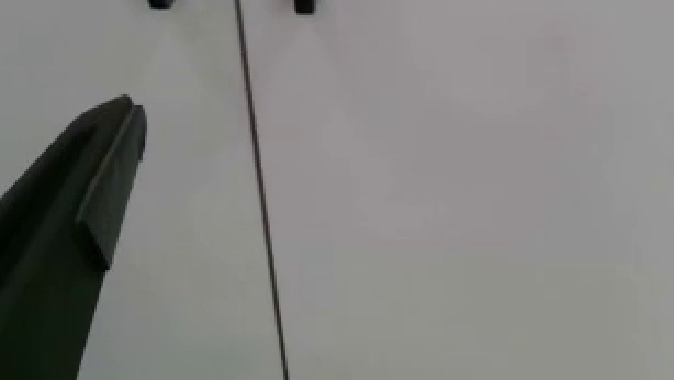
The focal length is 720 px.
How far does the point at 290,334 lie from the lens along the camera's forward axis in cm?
59.5

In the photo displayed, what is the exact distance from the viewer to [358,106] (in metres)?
0.442

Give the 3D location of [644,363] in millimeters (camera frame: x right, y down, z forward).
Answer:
(261, 147, 605)

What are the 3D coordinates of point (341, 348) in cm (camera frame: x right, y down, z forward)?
(0.4, 13.1, 60.4)

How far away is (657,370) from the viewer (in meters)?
0.612

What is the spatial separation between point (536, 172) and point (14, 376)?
1.398 feet

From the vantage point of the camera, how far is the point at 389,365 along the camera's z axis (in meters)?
0.618

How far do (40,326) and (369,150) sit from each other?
383mm

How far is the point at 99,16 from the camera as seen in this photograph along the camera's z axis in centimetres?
40.6

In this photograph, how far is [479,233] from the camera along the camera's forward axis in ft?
1.681

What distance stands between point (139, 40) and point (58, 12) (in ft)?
0.154

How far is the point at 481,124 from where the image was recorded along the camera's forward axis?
44.8cm

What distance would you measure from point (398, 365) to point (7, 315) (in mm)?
561

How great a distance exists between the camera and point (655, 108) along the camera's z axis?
43.5 cm

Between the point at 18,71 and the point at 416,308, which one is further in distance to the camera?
the point at 416,308

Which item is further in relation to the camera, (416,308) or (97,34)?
(416,308)

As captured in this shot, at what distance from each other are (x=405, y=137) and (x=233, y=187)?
0.401ft

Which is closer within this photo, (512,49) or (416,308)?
(512,49)

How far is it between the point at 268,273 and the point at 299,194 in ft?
0.276

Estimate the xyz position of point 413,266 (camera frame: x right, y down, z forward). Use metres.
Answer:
(0.058, 0.057, 0.537)

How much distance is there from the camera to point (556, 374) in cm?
62.0
